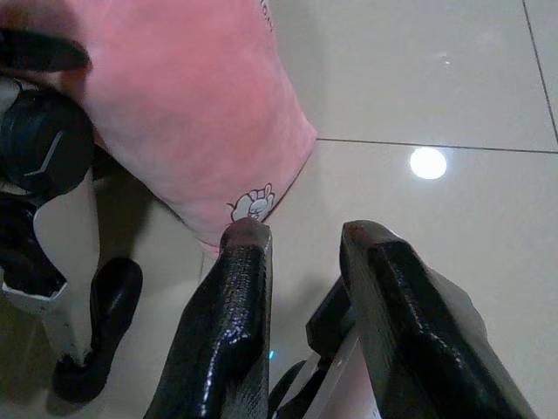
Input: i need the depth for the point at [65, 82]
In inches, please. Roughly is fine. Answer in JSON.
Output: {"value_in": 11}
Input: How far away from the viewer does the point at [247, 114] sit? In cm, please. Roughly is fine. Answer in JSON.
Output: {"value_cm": 38}
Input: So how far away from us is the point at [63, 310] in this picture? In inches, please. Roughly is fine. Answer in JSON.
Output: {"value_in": 16}
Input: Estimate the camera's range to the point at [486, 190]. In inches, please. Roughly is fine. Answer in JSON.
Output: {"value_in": 22}
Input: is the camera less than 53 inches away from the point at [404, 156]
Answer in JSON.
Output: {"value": true}
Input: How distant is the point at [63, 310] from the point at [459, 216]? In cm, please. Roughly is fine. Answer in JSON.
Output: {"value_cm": 54}
